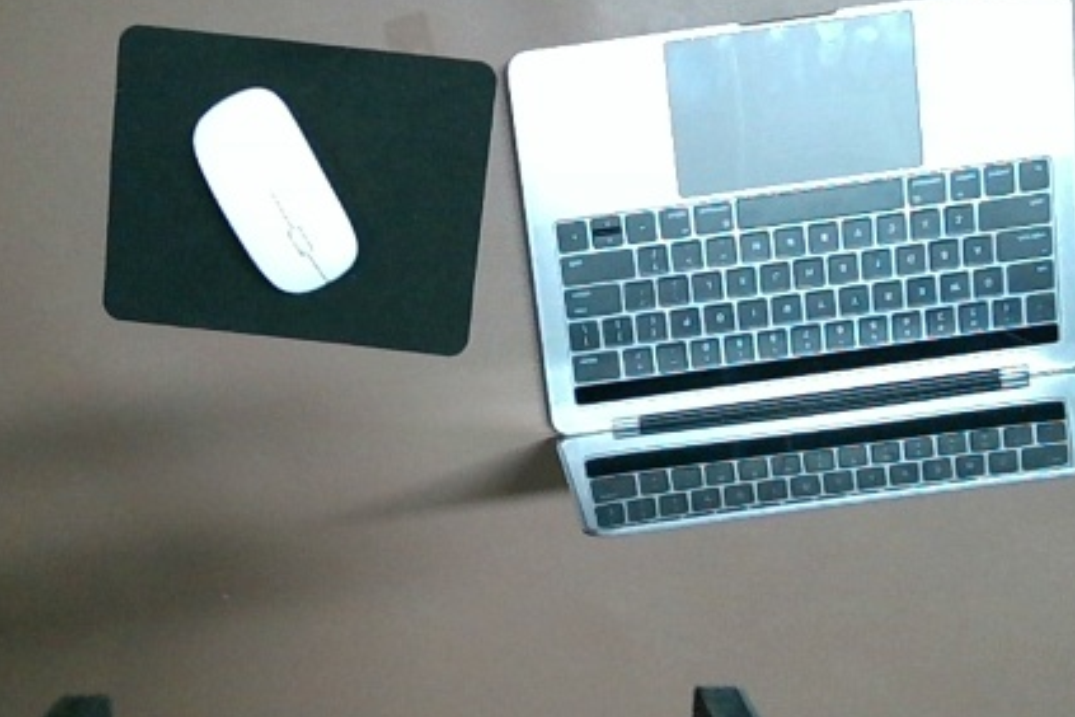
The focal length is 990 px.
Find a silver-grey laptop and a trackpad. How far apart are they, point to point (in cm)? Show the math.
Silver-grey laptop: at (804, 227), depth ≈ 53.7 cm
Trackpad: at (809, 100), depth ≈ 52.8 cm
Gap across the image ≈ 6.7 cm
Depth gap = 53.7 − 52.8 = 0.9 cm
Straight-line distance = √(gap across the image² + depth gap²) = √(6.7² + 0.9²) = 6.8 cm
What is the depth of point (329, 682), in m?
0.581
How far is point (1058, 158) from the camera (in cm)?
53.2
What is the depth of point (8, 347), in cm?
55.4
